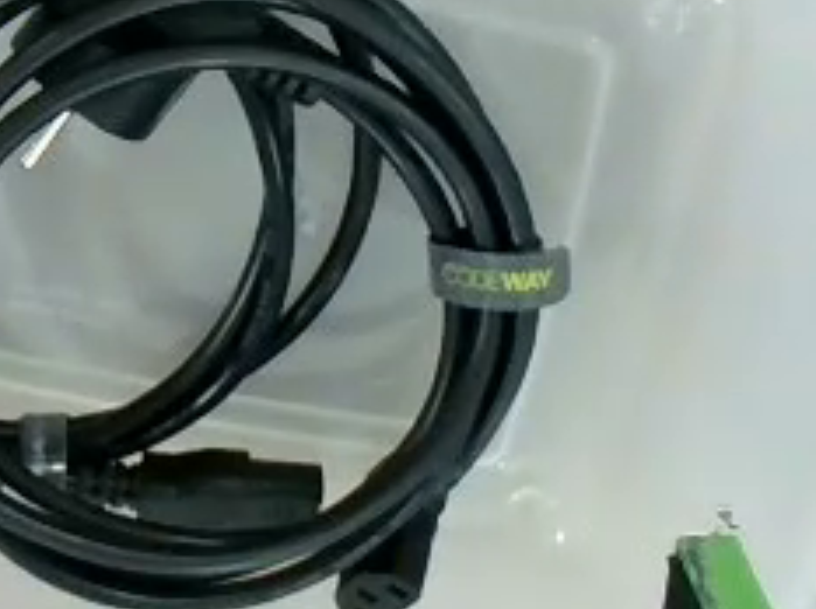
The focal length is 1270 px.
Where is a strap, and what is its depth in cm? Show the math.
Location: (495, 271)
Opposite edges: (432, 280), (569, 280)
Apparent size = 569 - 432 = 137 px
True size ≈ 2.9 cm
Distance from the camera = focal length * true size / apparent size = 1270 * 2.9 / 137 = 26.9 cm
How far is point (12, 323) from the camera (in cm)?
32.9
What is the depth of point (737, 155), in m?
0.305
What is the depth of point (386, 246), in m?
0.316
